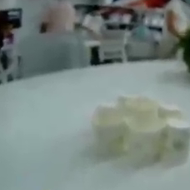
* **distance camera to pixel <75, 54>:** 1207 mm
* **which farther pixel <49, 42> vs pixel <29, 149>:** pixel <49, 42>
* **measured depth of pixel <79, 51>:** 1214 mm
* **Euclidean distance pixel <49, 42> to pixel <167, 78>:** 788 mm
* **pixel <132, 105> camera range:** 388 mm
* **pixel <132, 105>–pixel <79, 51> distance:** 910 mm
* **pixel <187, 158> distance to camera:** 317 mm
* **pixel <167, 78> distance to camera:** 888 mm
